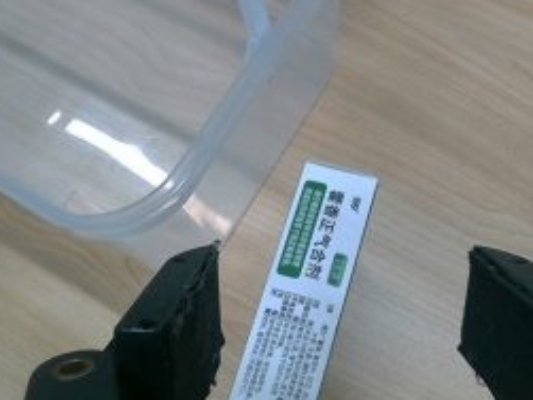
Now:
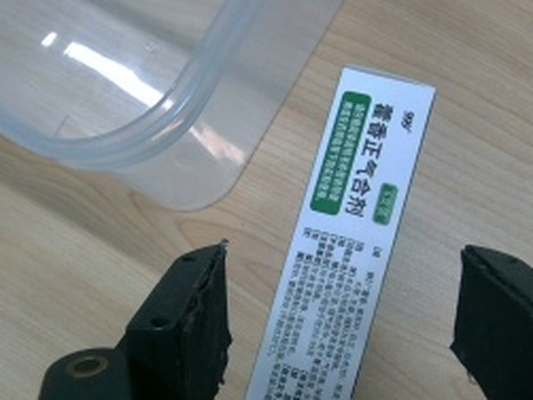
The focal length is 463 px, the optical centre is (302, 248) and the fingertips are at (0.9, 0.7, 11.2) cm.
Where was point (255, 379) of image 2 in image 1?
out of view
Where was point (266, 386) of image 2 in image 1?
out of view
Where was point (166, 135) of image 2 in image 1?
[164, 211]
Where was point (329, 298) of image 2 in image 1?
[291, 346]
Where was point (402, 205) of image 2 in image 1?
[351, 270]
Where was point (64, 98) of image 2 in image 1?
[72, 176]
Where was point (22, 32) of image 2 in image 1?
[41, 121]
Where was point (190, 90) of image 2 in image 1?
[186, 173]
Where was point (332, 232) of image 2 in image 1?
[294, 292]
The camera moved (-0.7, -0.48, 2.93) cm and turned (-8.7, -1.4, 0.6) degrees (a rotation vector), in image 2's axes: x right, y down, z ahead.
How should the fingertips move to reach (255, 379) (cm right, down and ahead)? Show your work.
In image 1: out of view, so can't triangulate
Estimated depth ≈ 12.4 cm
Right of the camera = (x - centre x) × depth / focal length = (255 - 302) × 12.4 / 463 = -1.3 cm
Down from the camera = (y - centre y) × depth / focal length = (379 - 248) × 12.4 / 463 = 3.5 cm
From the fingertips = (right, down, depth) - fingertips = (-1.3, 3.5, 12.4) - (0.9, 0.7, 11.2) = (-2.2, 2.8, 1.2) cm
Between the fingers? no
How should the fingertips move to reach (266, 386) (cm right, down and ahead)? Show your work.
In image 1: out of view, so can't triangulate
Estimated depth ≈ 12.3 cm
Right of the camera = (x - centre x) × depth / focal length = (266 - 302) × 12.3 / 463 = -1.0 cm
Down from the camera = (y - centre y) × depth / focal length = (386 - 248) × 12.3 / 463 = 3.7 cm
From the fingertips = (right, down, depth) - fingertips = (-1.0, 3.7, 12.3) - (0.9, 0.7, 11.2) = (-1.9, 3.0, 1.1) cm
Between the fingers? no
